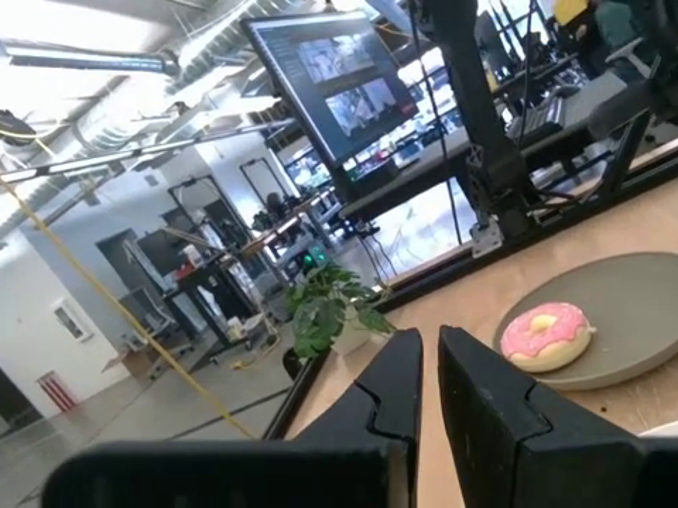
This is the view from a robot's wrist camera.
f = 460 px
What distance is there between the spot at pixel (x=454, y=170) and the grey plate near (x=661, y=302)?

approximately 0.75m

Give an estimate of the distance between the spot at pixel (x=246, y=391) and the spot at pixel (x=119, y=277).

approximately 2.16m

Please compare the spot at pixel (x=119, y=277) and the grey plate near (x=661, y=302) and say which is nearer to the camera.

the grey plate near (x=661, y=302)

